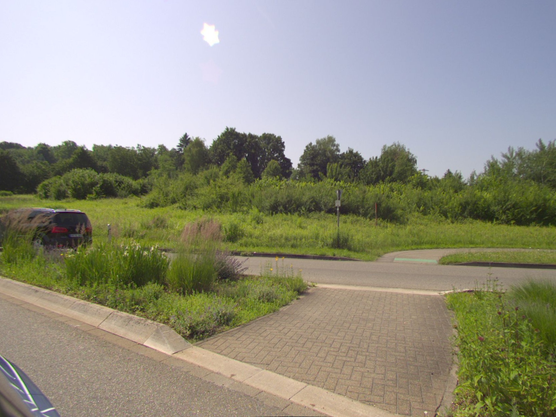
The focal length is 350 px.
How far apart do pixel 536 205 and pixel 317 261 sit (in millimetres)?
21393

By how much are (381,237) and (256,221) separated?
24.8 ft

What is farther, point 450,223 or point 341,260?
point 450,223

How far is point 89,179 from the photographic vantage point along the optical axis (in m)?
48.0

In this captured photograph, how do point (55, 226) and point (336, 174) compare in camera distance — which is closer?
point (55, 226)

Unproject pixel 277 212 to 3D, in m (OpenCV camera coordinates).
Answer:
(0.01, 0.29, 25.65)

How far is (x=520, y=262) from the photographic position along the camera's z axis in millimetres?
10639

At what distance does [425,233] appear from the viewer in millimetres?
20039

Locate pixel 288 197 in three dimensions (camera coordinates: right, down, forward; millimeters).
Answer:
(789, -811, 26052)

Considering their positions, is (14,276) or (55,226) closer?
(14,276)

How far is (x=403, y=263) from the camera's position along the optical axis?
11730 mm

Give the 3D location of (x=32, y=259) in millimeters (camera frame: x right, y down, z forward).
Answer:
(-6007, 1220, 8788)

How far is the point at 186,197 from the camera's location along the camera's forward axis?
36.7 metres

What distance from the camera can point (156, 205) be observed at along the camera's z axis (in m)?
34.5

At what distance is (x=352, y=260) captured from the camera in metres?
12.2

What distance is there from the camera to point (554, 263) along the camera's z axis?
33.8 feet

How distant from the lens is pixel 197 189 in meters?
36.8

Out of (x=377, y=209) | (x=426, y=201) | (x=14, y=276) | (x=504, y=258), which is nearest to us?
(x=14, y=276)

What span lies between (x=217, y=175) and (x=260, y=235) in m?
20.9

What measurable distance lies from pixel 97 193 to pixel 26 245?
136 ft

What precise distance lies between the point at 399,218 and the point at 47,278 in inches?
918

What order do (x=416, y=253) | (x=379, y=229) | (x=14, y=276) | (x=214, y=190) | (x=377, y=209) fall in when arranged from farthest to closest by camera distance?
1. (x=214, y=190)
2. (x=377, y=209)
3. (x=379, y=229)
4. (x=416, y=253)
5. (x=14, y=276)

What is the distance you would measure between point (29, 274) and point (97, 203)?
3746cm
